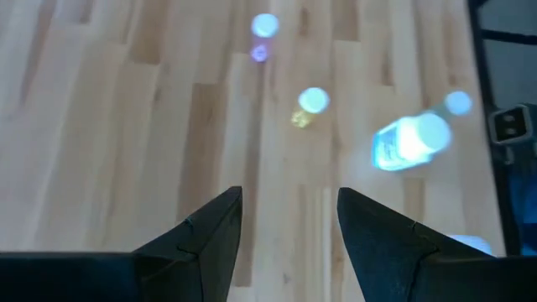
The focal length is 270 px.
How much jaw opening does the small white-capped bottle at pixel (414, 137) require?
About 0.054 meters.
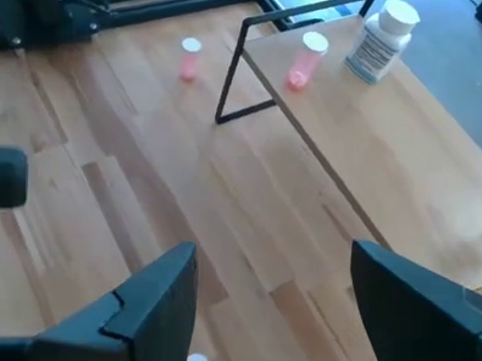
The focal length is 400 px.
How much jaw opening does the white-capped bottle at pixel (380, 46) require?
About 0.050 meters.
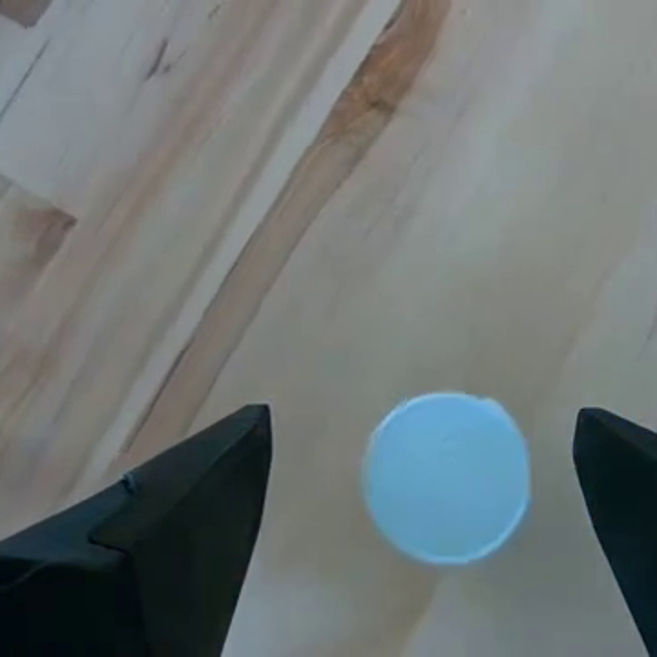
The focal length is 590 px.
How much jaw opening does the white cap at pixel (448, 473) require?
About 0.025 meters.
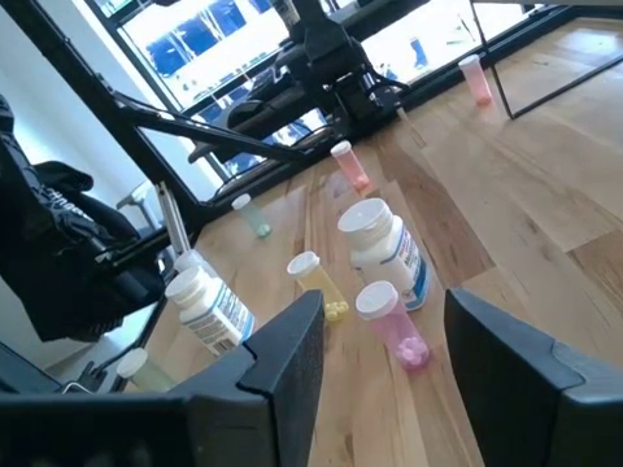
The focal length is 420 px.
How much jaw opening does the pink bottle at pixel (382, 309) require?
About 0.021 meters.
